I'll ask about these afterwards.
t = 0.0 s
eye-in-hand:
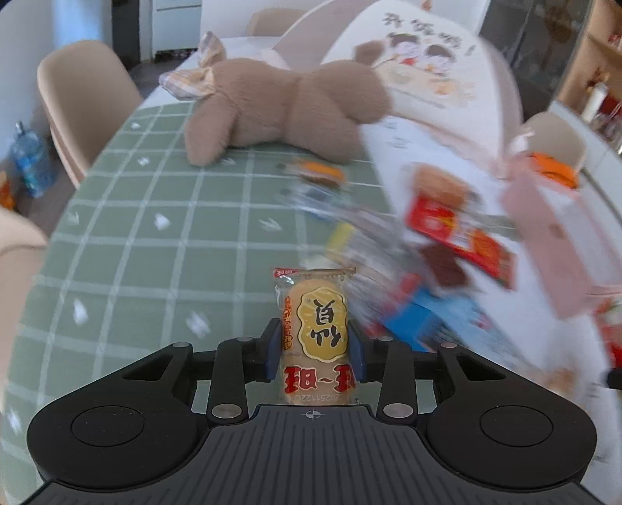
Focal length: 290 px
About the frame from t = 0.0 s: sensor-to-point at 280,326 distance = 5 in
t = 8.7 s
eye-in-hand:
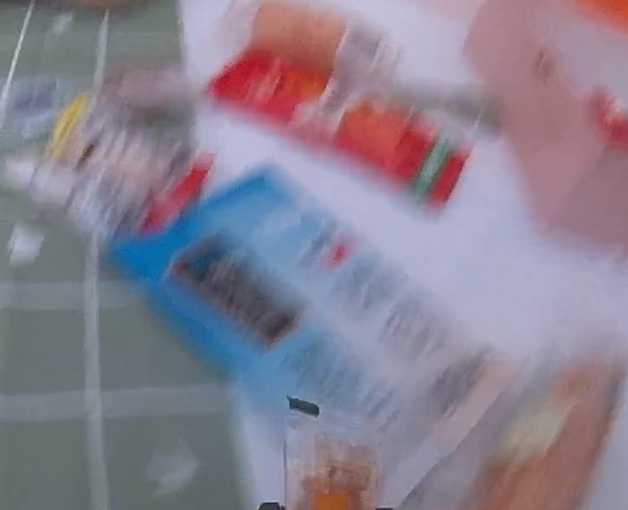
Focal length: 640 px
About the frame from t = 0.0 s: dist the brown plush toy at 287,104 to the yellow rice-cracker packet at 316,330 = 10 in
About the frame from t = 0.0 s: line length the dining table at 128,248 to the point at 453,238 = 12 in
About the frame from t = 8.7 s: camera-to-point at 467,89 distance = 16 in
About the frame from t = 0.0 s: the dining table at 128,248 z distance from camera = 8 in
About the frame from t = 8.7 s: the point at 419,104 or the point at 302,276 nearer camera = The point at 302,276
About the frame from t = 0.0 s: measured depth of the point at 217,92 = 10 in
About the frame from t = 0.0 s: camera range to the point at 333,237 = 10 in
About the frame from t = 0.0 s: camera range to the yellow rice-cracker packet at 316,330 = 5 in
